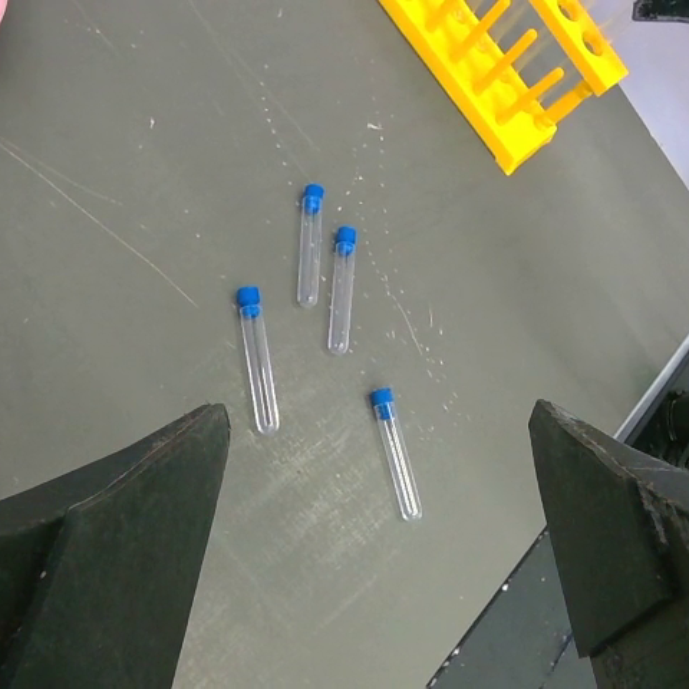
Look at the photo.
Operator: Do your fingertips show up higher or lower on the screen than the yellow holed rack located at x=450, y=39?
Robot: lower
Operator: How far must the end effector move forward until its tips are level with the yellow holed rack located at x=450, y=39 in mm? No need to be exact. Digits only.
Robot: 419
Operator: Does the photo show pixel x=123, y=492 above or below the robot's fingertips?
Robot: below
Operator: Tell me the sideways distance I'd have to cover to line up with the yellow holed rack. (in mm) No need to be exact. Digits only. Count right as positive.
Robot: 59
